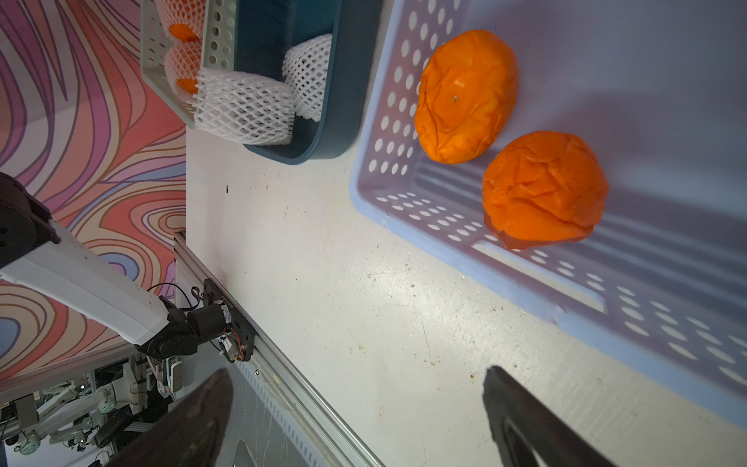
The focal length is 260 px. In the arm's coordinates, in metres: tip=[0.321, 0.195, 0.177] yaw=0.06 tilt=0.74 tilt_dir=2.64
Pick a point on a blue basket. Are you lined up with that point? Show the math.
Blue basket: at (445, 251)
Where the gripper would land if it went straight down: (479, 280)
Gap right in the image ≈ -0.001 m
Gap up in the image ≈ 0.035 m
Image right, in the arm's axes = (cos(yaw), sin(yaw)) = (cos(0.06), sin(0.06)) = (0.998, 0.060)
Image up, in the arm's axes = (-sin(yaw), cos(yaw)) = (-0.060, 0.998)
Move = gap right × image right + gap up × image up = -0.001 × (0.998, 0.060) + 0.035 × (-0.060, 0.998) = (-0.003, 0.035) m
Goal = tip + move = (0.321, 0.195) + (-0.003, 0.035) = (0.318, 0.230) m
Distance to move = √((-0.003)² + 0.035²) = 0.035 m
Lined up (within 0.02 m)? 0.035 ≥ 0.02, so no
